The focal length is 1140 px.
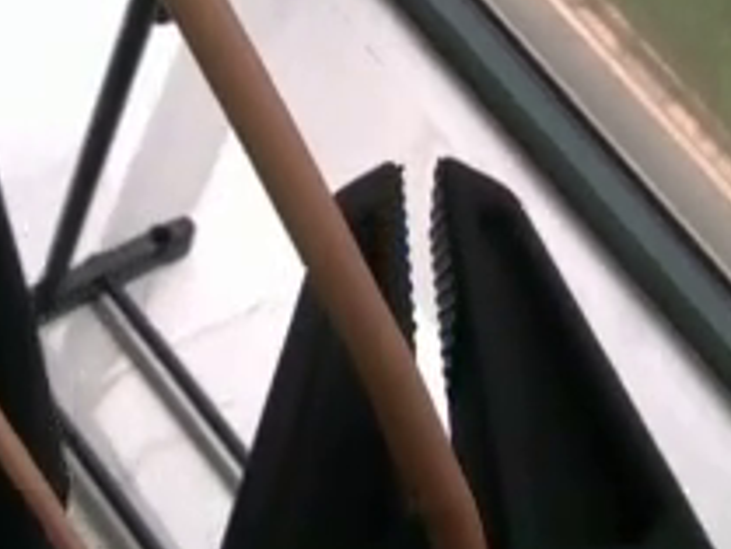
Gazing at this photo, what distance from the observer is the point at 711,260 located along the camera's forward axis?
1.57m

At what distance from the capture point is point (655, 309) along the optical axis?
61.17 inches

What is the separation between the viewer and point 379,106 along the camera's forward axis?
1.56 metres

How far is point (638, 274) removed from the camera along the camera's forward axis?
1564 millimetres

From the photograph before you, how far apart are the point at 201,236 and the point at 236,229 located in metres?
0.04

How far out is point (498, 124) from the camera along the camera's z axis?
1627 mm

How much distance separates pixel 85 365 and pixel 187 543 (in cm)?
21.7

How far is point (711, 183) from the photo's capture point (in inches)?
60.49

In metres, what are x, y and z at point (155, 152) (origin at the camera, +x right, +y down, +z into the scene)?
(-0.257, -0.149, 1.376)

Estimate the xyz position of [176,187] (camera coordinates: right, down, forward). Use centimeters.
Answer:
(-22.9, -10.6, 136.5)

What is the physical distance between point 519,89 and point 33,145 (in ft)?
2.25

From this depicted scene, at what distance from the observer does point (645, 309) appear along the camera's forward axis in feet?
5.08

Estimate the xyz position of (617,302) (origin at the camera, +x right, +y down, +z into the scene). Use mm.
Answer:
(335, 37, 1536)

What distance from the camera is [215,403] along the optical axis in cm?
123.3

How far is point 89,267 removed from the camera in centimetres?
121.7
